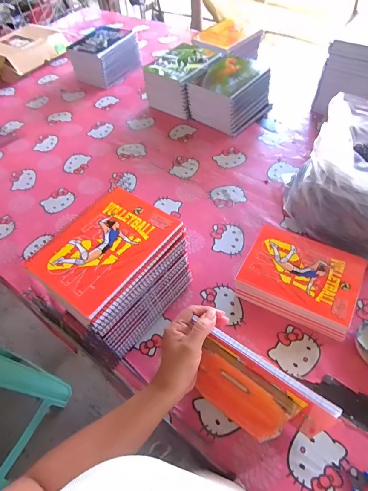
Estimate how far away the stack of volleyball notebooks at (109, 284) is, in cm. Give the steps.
Edges: (79, 322), (180, 221)
Real size ≈ 24.6 cm
Size in the image = √((180 − 79)² + (322 − 221)²) = 143 px
Focal length ≈ 320 px
Distance = focal length × real size / size in the image = 320 × 24.6 / 143 = 55.0 cm
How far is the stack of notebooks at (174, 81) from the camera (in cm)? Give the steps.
Edges: (190, 44), (158, 110)
Real size ≈ 22.9 cm
Size in the image = √((190 − 158)² + (110 − 44)²) = 73 px
Distance = focal length × real size / size in the image = 320 × 22.9 / 73 = 100.4 cm
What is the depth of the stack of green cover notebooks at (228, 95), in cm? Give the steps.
Edges: (187, 95), (268, 95)
Real size ≈ 23.8 cm
Size in the image = 268 − 187 = 81 px
Distance = focal length × real size / size in the image = 320 × 23.8 / 81 = 94.0 cm
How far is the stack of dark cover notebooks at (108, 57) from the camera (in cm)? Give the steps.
Edges: (75, 75), (136, 35)
Real size ≈ 25.9 cm
Size in the image = √((136 − 75)² + (75 − 35)²) = 73 px
Distance = focal length × real size / size in the image = 320 × 25.9 / 73 = 113.5 cm
